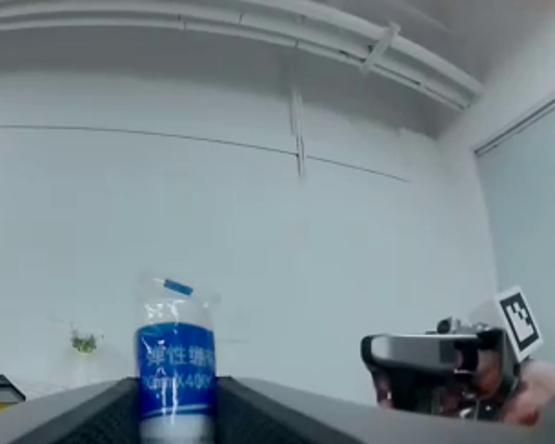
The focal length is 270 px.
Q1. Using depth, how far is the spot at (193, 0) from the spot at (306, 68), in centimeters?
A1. 103.5

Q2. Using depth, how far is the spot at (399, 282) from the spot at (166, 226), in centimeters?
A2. 144.4

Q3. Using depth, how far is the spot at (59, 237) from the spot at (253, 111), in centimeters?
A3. 138.9

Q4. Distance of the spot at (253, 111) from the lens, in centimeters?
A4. 175.0

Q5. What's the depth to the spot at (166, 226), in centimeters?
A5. 129.4

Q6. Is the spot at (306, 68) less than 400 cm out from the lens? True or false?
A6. True

